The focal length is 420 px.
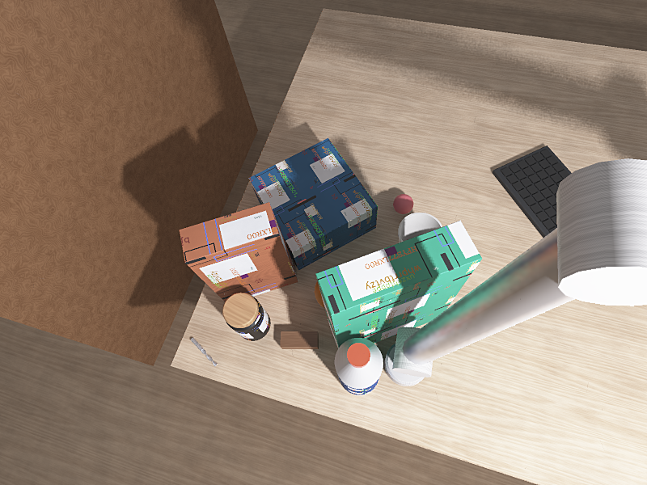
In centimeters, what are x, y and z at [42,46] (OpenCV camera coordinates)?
(-49.3, -34.4, 73.5)

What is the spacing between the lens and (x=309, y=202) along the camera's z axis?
76.7 cm

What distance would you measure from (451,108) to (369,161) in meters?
0.232

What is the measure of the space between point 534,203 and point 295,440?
0.927 metres

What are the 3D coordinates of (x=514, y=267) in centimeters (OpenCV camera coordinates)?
(13.1, 1.8, 28.7)

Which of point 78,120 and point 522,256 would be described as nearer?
point 522,256

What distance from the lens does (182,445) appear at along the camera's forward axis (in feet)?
4.111

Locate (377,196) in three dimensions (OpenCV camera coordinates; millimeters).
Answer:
(111, -96, 864)

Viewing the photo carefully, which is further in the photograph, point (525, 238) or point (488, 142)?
point (488, 142)

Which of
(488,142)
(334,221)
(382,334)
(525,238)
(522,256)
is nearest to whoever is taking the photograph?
(522,256)

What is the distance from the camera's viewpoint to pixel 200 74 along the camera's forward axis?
4.024 ft

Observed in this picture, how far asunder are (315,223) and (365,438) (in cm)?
78.3

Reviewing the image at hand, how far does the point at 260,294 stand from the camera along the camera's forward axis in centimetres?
79.5

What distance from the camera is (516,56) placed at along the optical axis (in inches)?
39.06

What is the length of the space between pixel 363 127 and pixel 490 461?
688 mm

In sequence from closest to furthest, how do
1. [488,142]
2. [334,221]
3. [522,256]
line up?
[522,256] < [334,221] < [488,142]

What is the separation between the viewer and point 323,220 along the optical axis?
2.459 ft

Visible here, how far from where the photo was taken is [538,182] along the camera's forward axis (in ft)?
2.721

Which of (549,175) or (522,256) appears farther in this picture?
(549,175)

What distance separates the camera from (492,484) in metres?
1.151

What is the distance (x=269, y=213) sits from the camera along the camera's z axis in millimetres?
618

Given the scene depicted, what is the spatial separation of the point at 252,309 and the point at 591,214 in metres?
0.538

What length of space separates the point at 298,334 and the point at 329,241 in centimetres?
17.6
